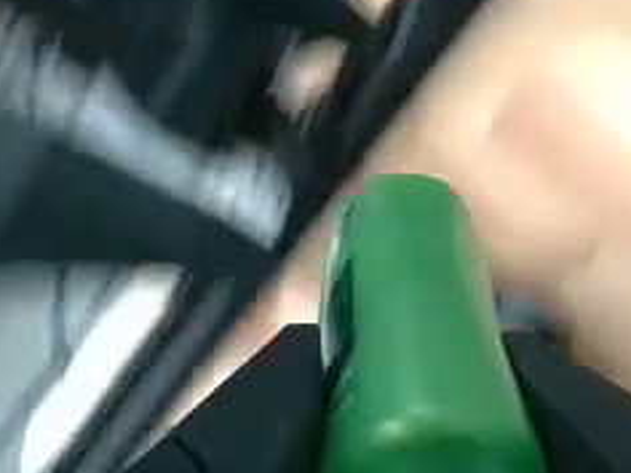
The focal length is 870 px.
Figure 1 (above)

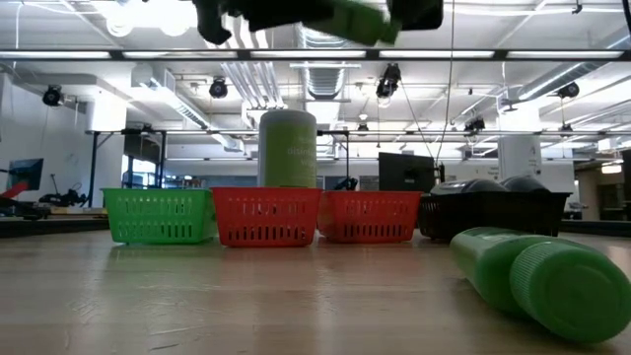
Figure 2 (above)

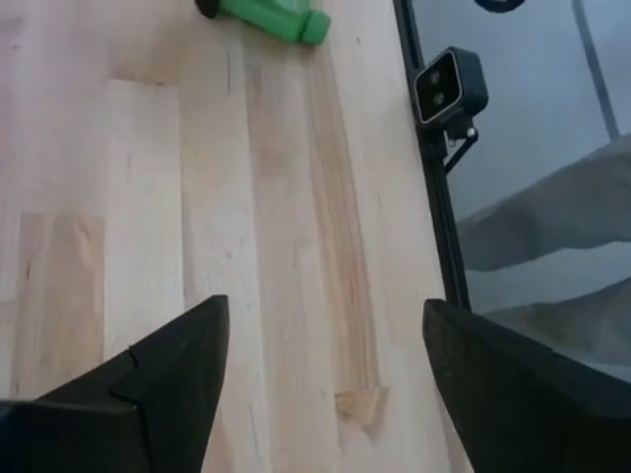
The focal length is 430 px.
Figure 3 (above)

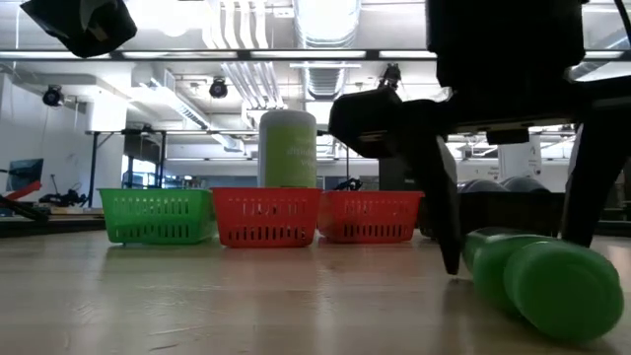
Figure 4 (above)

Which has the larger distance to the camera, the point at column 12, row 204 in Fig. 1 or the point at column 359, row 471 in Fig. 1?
point at column 12, row 204 in Fig. 1
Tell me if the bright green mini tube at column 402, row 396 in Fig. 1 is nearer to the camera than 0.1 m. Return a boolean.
true
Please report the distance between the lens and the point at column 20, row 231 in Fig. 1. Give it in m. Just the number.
0.170
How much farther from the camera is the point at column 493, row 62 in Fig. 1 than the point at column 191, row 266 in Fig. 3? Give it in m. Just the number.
0.266
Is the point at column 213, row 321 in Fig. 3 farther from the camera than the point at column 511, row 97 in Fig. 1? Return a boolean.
false
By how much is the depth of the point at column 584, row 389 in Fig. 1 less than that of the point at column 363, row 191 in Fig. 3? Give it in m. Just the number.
0.230
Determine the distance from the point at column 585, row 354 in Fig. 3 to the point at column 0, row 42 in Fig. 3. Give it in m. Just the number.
0.914
